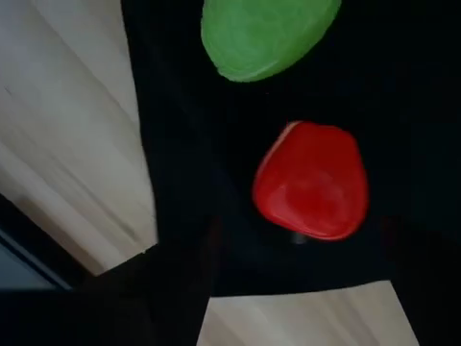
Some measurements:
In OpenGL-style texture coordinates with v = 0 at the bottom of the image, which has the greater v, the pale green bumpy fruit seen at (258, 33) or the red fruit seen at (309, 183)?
The pale green bumpy fruit
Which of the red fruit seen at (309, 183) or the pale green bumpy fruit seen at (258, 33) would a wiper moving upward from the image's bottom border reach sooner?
The red fruit
